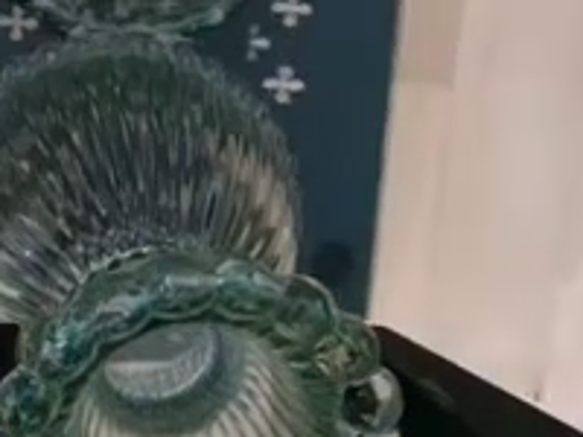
farther one between pixel x=354, y=219 and pixel x=208, y=423 ... Pixel x=354, y=219.
depth of pixel x=196, y=289 ... 9 centimeters.
lens-to-pixel x=109, y=289 distance ... 9 centimeters.
